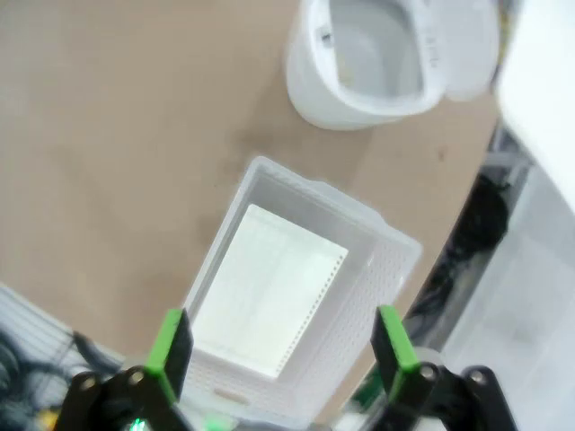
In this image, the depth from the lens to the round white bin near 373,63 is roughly 35.5 cm.
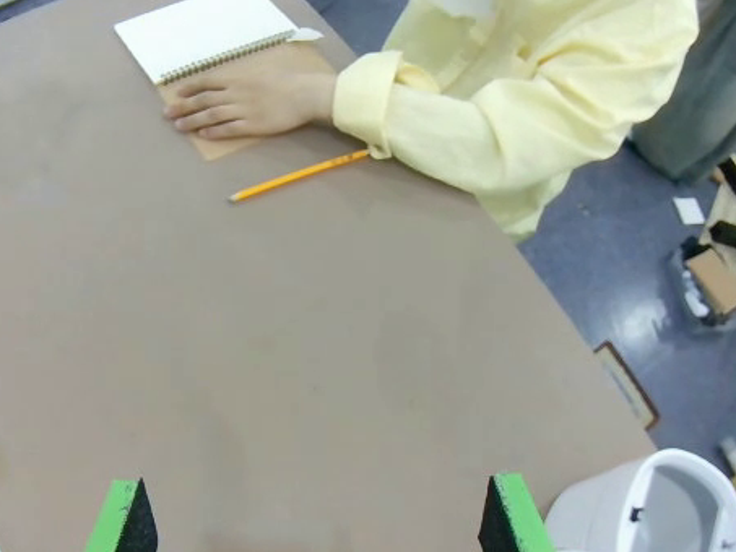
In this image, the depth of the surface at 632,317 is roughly 177.3 cm.
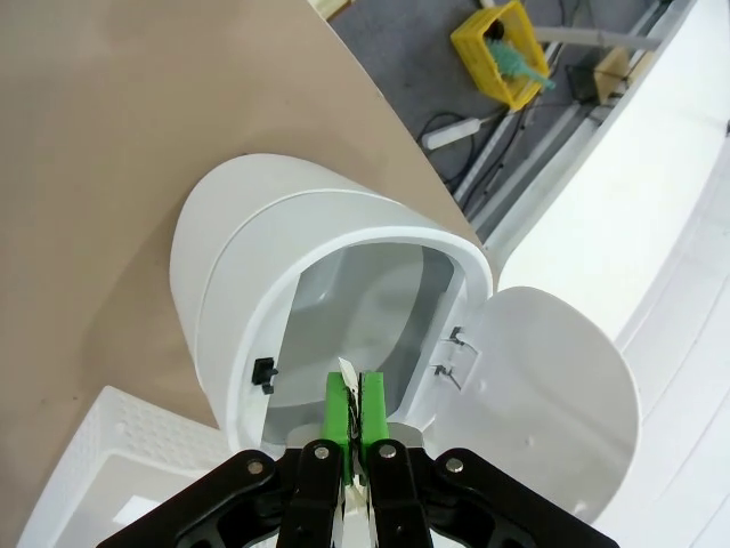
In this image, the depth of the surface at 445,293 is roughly 20.4 cm.
